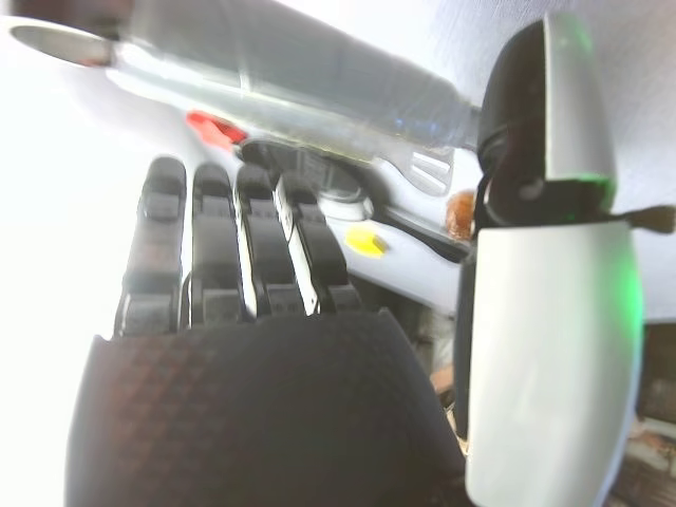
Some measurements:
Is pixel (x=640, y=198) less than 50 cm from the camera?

yes

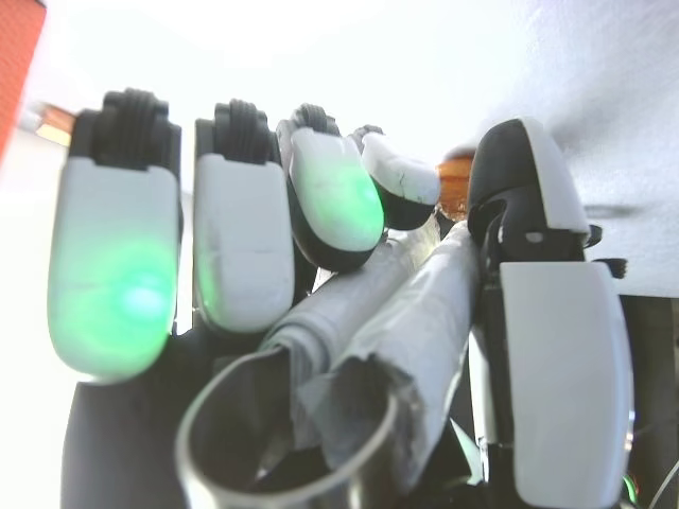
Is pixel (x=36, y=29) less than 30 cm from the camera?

yes

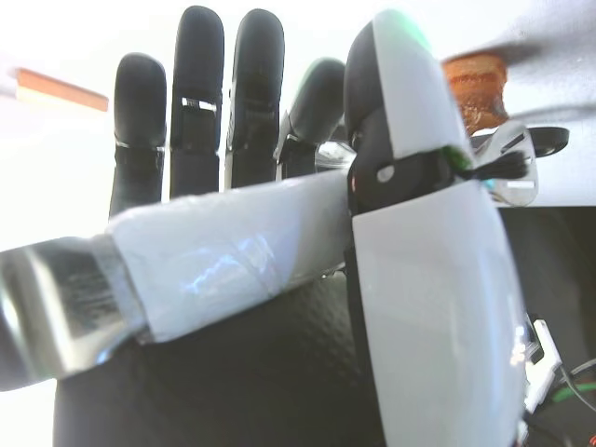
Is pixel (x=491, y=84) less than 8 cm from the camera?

no

